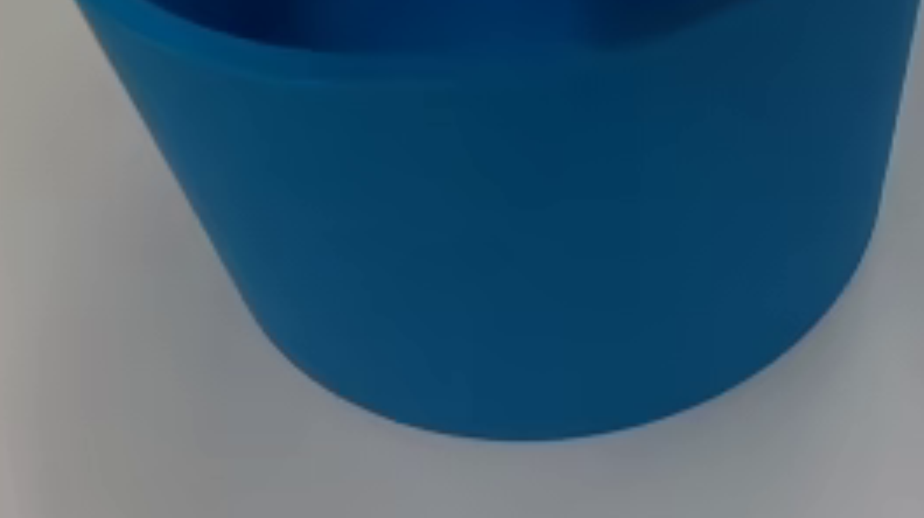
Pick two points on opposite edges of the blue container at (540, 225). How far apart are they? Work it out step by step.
True size ~ 14.3 cm
Opposite edges: (131, 96), (901, 96)
Size in the image = 901 - 131 = 770 px
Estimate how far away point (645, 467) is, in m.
0.215
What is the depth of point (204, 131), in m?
0.173
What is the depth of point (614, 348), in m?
0.199
